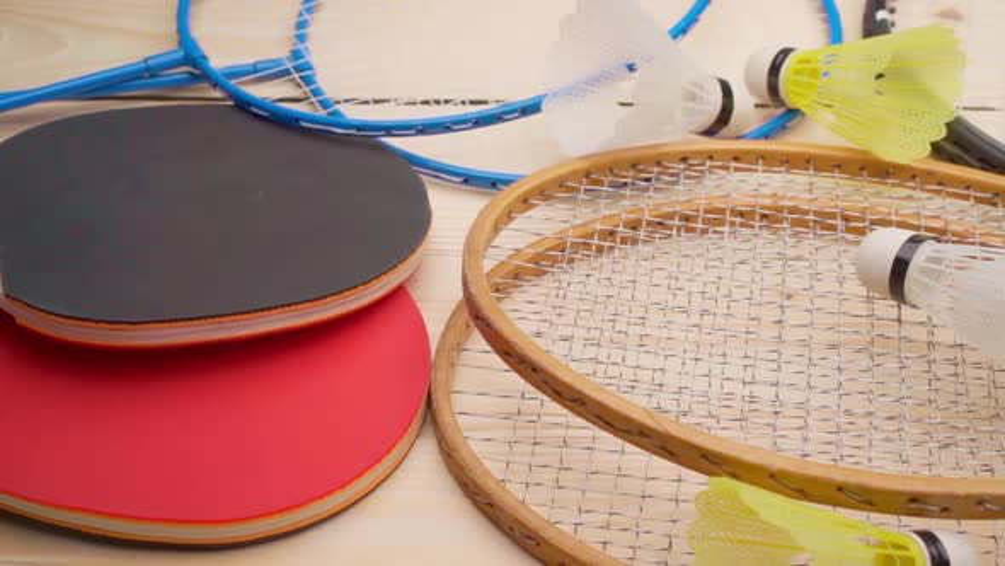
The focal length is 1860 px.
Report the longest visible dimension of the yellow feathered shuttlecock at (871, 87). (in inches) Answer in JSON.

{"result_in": 3.5}

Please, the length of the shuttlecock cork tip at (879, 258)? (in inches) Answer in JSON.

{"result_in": 0.9}

